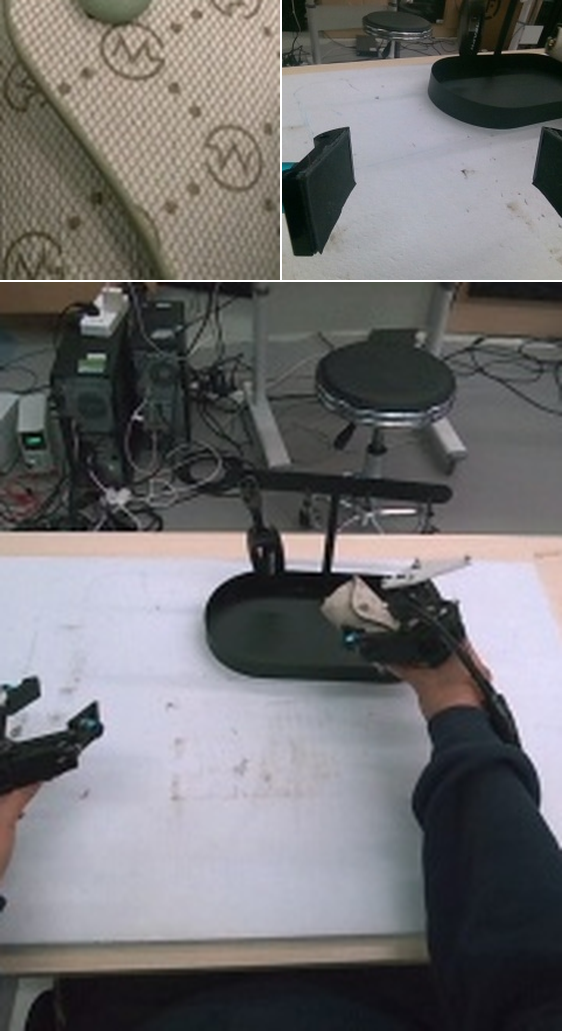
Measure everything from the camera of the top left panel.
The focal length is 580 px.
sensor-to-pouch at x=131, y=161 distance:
78 millimetres
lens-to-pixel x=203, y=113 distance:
83 millimetres
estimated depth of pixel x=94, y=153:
78 millimetres
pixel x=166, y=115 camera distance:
81 millimetres
